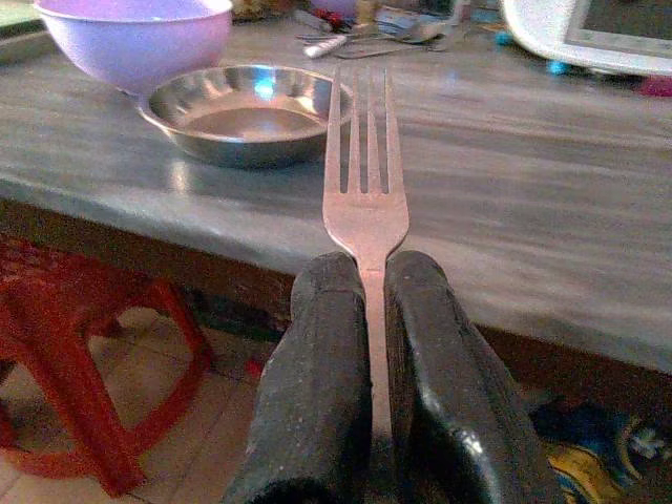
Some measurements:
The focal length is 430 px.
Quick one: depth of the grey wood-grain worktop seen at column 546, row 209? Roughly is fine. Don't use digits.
Eleven inches.

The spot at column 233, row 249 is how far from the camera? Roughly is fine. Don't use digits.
Nine inches.

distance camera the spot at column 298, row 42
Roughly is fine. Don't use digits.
Twenty-one inches.

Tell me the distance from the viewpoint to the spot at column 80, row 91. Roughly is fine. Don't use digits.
Fourteen inches.

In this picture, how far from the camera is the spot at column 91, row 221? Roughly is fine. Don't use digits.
Ten inches.

